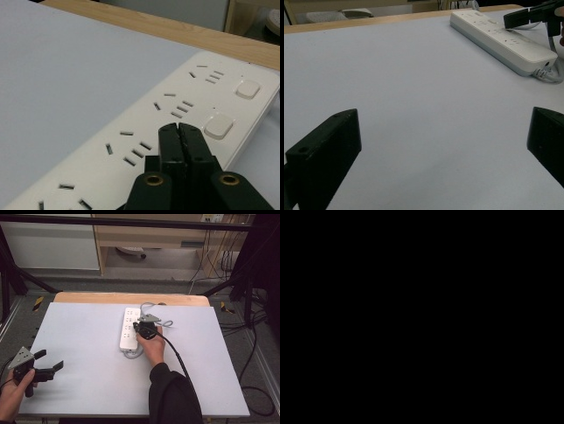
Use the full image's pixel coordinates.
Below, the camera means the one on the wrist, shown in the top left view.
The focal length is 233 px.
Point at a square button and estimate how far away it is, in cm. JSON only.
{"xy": [219, 127], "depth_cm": 12.9}
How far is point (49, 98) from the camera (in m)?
0.199
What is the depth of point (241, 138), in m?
0.125
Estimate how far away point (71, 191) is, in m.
0.106
